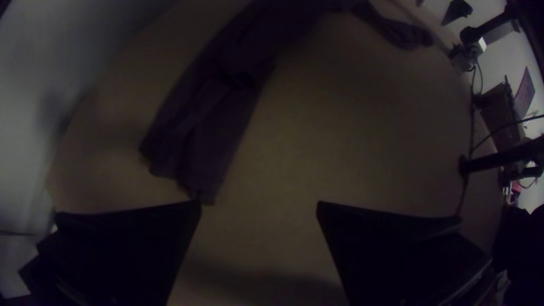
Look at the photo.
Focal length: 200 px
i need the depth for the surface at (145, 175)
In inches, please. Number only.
9.8
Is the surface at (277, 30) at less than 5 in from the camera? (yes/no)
no
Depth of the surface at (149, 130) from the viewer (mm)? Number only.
262
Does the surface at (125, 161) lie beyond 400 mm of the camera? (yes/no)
no
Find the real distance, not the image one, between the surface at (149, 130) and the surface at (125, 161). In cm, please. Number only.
6.4
